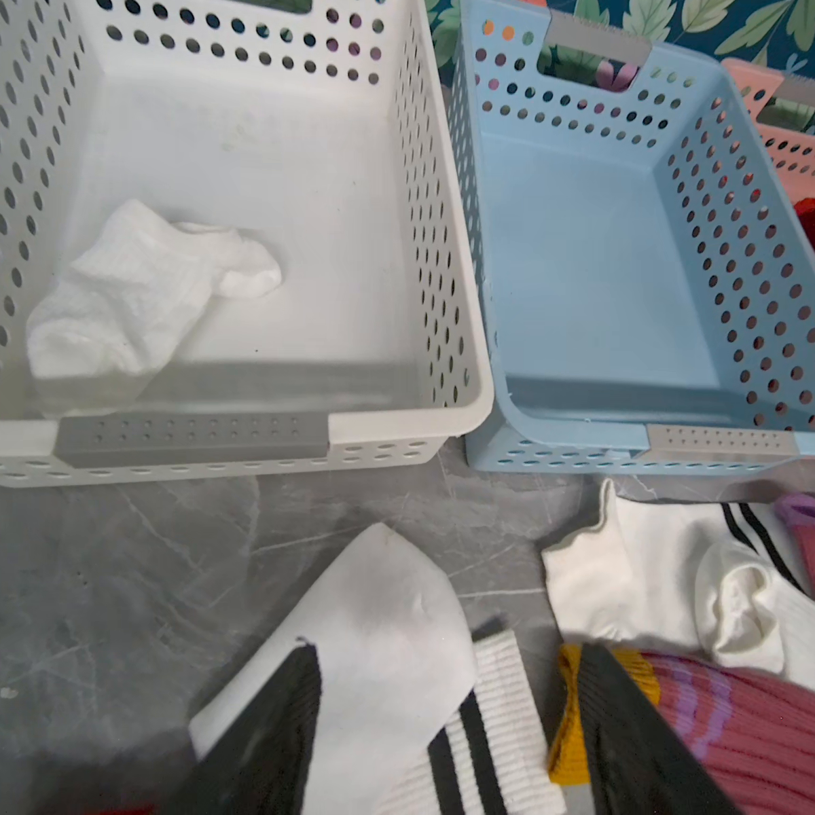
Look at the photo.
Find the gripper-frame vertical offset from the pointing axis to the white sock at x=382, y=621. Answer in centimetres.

The gripper's vertical error to the white sock at x=382, y=621, expressed in its own frame, is 8.0 centimetres down.

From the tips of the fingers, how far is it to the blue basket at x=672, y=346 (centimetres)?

About 29.7 centimetres straight-line.

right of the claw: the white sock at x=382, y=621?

nope

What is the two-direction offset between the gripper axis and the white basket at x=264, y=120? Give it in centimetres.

It's 13.1 centimetres to the left and 11.2 centimetres up in the gripper's frame.

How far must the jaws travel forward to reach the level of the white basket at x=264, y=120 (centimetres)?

About 29.8 centimetres.

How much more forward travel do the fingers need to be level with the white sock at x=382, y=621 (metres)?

Something like 0.077 metres.

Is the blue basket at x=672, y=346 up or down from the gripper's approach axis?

To aim directly at the blue basket at x=672, y=346, the end effector must shift, in its own frame, down.

